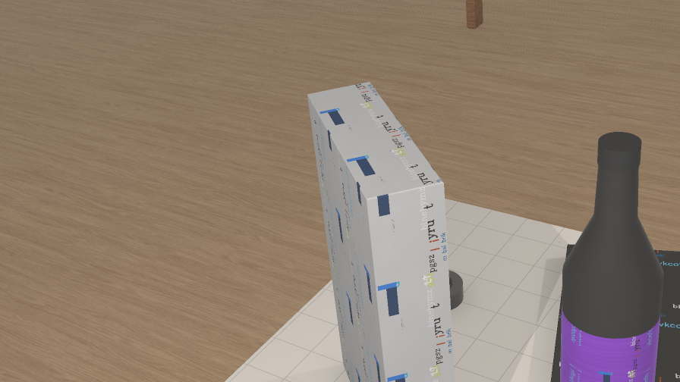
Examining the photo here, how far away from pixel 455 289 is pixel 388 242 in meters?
0.366

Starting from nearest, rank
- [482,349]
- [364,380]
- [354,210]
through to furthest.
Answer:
[354,210] → [364,380] → [482,349]

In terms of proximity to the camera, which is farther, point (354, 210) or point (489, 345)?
point (489, 345)

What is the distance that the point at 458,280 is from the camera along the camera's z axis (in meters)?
1.016

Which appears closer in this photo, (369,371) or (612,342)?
(612,342)

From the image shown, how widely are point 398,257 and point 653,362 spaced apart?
0.789 ft

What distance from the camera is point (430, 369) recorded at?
0.721 m

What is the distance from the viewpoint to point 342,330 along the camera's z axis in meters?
0.894

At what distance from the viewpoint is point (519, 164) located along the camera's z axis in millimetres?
2654

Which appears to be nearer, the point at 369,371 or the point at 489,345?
the point at 369,371

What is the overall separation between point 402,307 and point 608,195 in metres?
0.171

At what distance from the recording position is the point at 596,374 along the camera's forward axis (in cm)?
73.7

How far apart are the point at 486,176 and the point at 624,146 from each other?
1968mm

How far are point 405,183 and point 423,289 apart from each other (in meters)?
0.087

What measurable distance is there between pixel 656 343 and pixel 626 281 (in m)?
0.078

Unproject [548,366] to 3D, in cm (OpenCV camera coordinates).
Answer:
(20.4, 17.2, 91.2)

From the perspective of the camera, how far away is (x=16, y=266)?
2.470m

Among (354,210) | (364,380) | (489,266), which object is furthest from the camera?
(489,266)

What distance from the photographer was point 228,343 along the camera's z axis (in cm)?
210.2

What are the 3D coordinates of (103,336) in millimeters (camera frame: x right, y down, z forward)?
(-551, 339, 2173)

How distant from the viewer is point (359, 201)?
0.660 metres

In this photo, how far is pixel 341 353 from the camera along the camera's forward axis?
0.960 metres

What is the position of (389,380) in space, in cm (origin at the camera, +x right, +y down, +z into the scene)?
(3.8, 14.6, 71.6)
